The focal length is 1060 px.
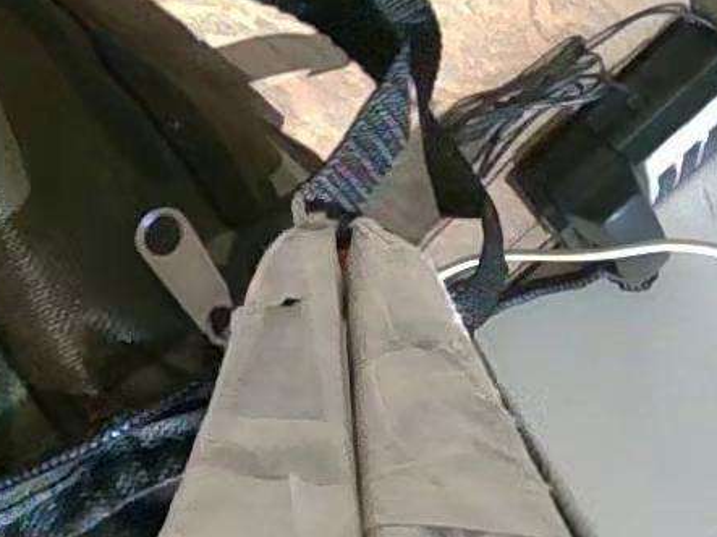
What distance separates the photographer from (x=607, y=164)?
67.7 centimetres

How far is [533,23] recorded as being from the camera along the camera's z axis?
1.898 feet

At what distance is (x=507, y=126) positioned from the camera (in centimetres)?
63.8

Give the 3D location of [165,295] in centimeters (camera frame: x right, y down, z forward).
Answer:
(-3.4, 0.5, 17.9)

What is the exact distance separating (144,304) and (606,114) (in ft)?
1.811

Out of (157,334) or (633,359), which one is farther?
(633,359)

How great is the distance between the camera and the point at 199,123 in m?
0.200

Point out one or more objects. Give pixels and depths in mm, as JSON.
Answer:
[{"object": "black power adapter", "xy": [627, 149], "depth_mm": 676}]

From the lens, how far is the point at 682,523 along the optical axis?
0.826 metres

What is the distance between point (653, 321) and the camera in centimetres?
87.8

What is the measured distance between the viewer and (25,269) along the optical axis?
0.569ft

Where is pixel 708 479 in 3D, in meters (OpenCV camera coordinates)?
(0.262, 0.161, 0.830)

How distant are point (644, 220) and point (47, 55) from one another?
57.7cm

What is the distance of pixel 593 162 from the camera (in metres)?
0.679

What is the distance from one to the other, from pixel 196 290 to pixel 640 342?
0.742m

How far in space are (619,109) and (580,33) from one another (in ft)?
0.256
